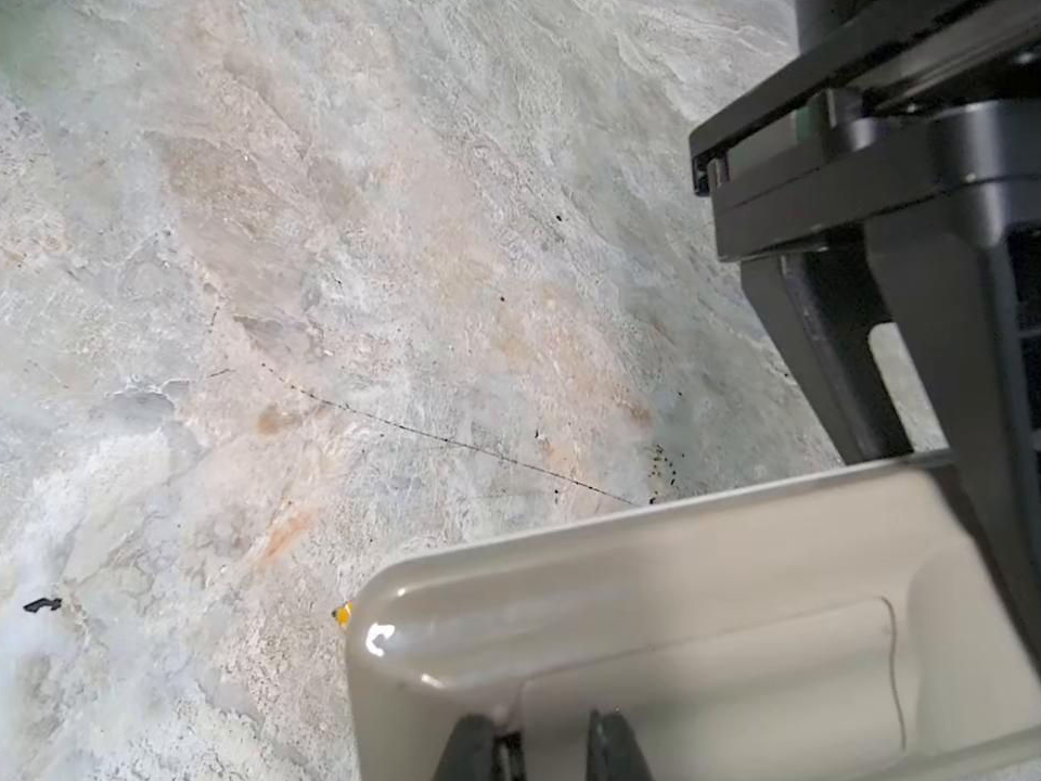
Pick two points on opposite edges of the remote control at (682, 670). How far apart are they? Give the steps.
True span ≈ 9.4 cm
Edges: (359, 765), (990, 580)
Span in pixels = √((990 - 359)² + (765 - 580)²) = 658 px
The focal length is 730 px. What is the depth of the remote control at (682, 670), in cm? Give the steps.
Depth = focal length × true span / span in pixels = 730 × 9.4 / 658 = 10.4 cm
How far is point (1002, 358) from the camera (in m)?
0.093
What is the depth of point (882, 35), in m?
0.100
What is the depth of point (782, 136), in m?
0.125
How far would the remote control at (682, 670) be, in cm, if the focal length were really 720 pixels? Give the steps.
Depth = focal length × true span / span in pixels = 720 × 9.4 / 658 = 10.3 cm
